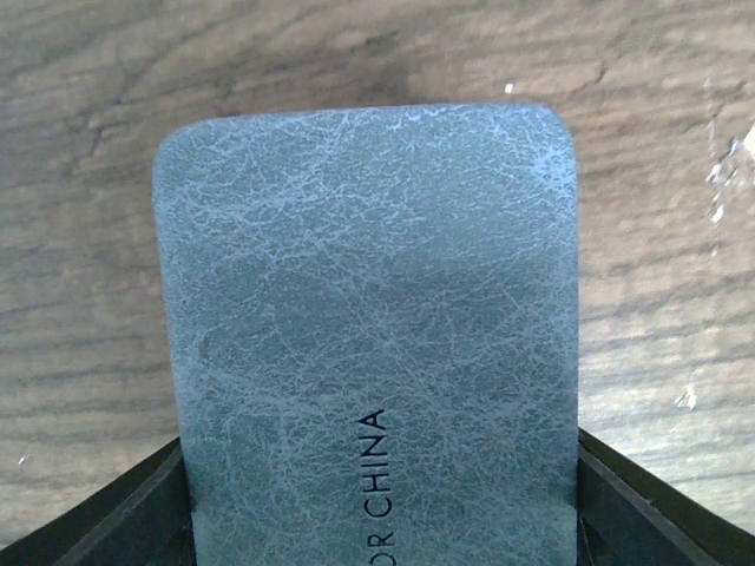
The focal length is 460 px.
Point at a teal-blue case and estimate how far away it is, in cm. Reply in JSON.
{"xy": [372, 342], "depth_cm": 7.2}
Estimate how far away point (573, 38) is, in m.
0.109
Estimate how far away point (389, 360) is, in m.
0.072
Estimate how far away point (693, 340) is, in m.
0.116
